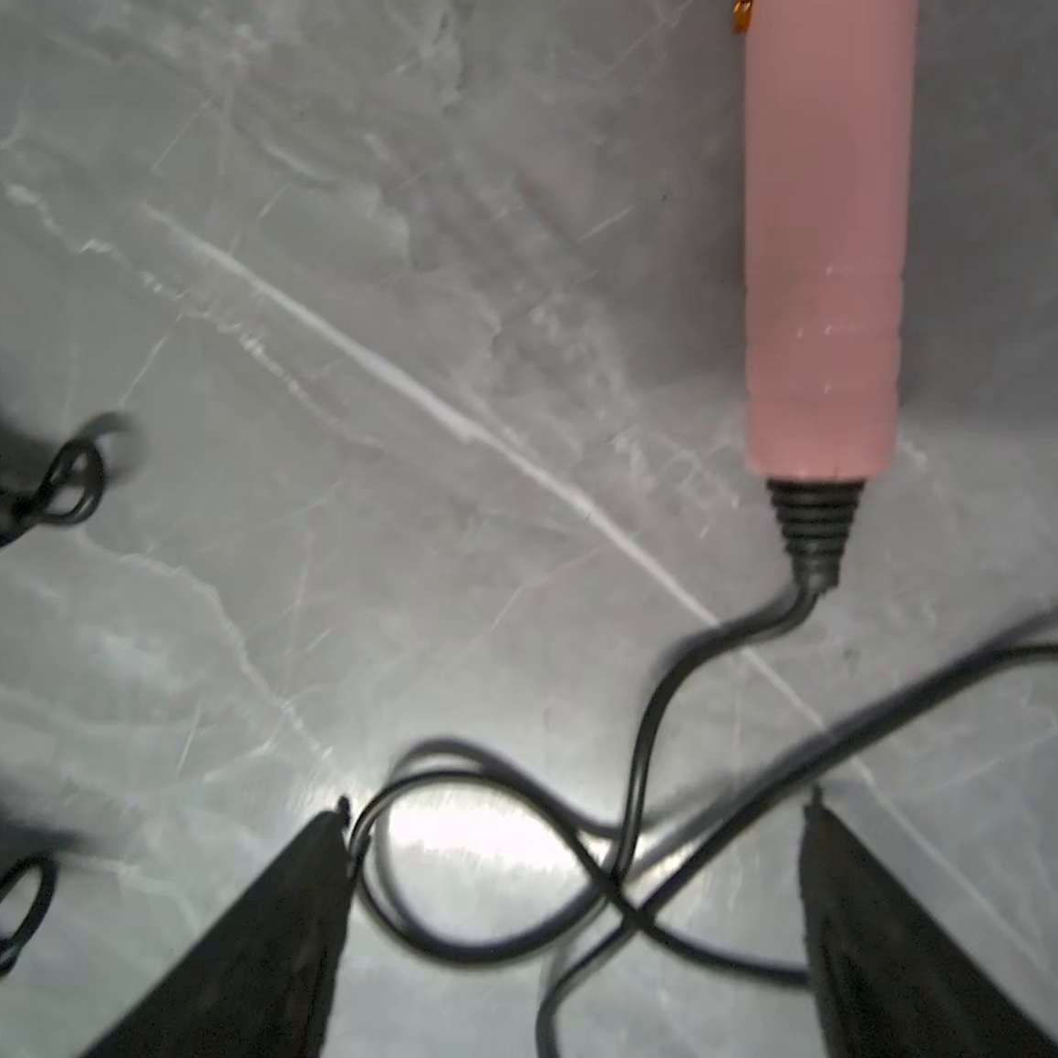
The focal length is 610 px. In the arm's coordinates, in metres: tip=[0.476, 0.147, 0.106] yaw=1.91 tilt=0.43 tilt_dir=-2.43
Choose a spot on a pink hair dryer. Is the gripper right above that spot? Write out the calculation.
Pink hair dryer: pixel (827, 18)
Spot straight below the gripper: (607, 660)
Offset right in the image ≈ 0.045 m
Offset up in the image ≈ 0.137 m
Image right, in the arm's axes = (cos(yaw), sin(yaw)) = (cos(1.91), sin(1.91)) = (-0.333, 0.943)
Image up, in the arm's axes = (-sin(yaw), cos(yaw)) = (-0.943, -0.333)
Move = offset right × image right + offset up × image up = 0.045 × (-0.333, 0.943) + 0.137 × (-0.943, -0.333) = (-0.144, -0.003) m
New position = tip + move = (0.476, 0.147) + (-0.144, -0.003) = (0.332, 0.144) m
Distance to move = √((-0.144)² + (-0.003)²) = 0.144 m
Lined up (within 0.02 m)? 0.144 ≥ 0.02, so no
